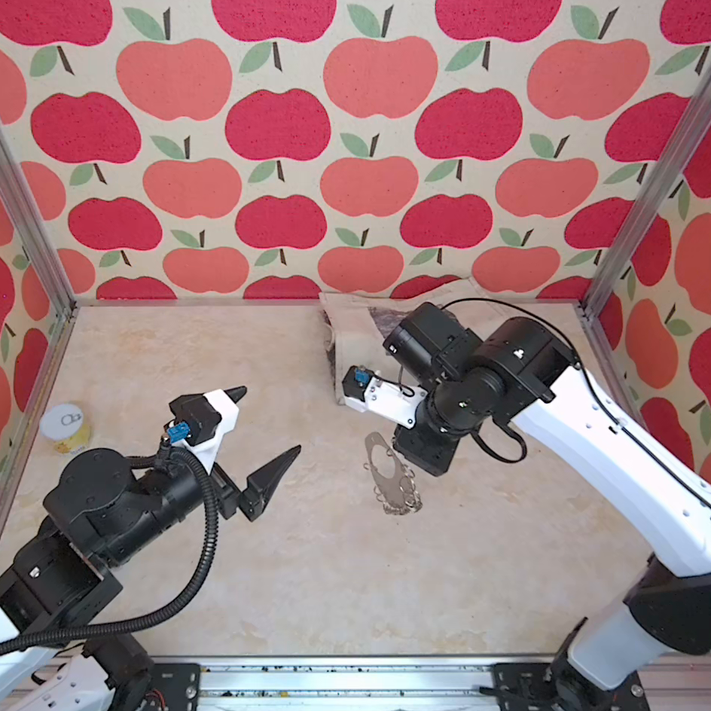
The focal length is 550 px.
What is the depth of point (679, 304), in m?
0.988
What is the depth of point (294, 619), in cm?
81.7
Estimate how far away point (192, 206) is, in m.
1.104
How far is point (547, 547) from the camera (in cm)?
88.4
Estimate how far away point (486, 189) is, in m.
1.075
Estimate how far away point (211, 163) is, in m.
1.031
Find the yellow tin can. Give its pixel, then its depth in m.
(63, 425), 0.972 m
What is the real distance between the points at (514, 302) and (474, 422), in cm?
79.5
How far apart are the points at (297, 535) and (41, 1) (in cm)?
91.2
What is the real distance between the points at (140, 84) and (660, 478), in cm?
91.9
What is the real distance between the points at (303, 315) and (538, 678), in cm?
77.4
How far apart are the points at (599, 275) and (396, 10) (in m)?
0.709
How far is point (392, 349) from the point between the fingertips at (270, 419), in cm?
15.3
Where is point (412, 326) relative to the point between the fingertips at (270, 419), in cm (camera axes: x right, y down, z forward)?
14.3, -9.8, -6.1
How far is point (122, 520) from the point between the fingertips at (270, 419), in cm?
19.3
